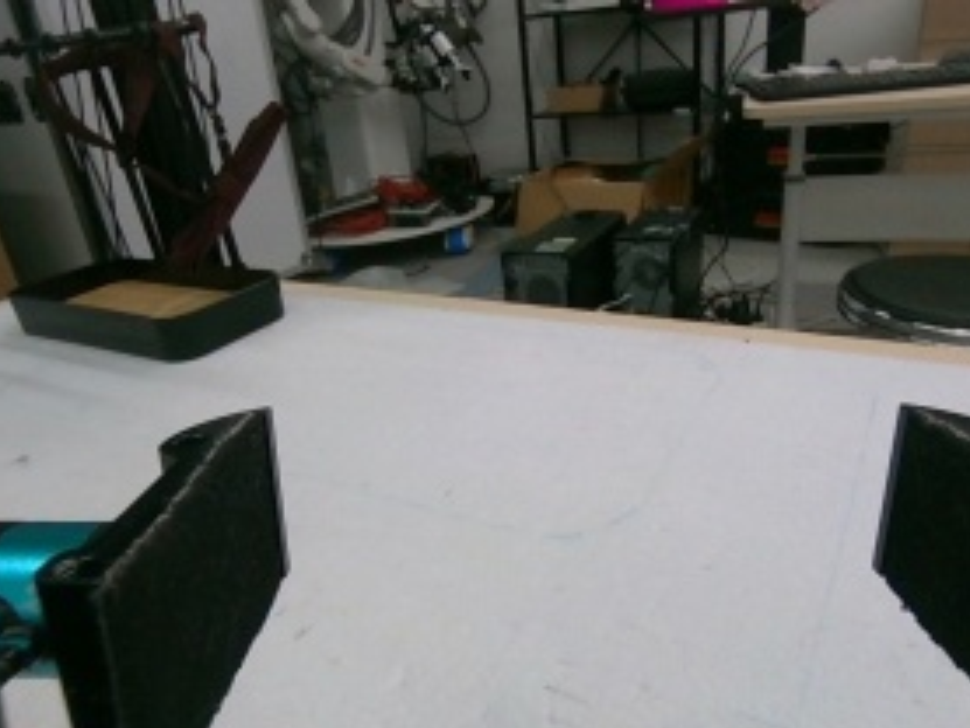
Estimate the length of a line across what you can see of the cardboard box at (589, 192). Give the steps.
Physical size ≈ 64.1 cm
Edges: (518, 207), (693, 172)
Size in the image = √((693 − 518)² + (207 − 172)²) = 178 px
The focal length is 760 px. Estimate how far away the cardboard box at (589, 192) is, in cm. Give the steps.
Depth = focal length × physical size / size in the image = 760 × 64.1 / 178 = 273.7 cm
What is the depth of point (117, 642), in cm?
6.4
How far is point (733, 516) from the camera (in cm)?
28.2
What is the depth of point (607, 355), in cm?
41.7
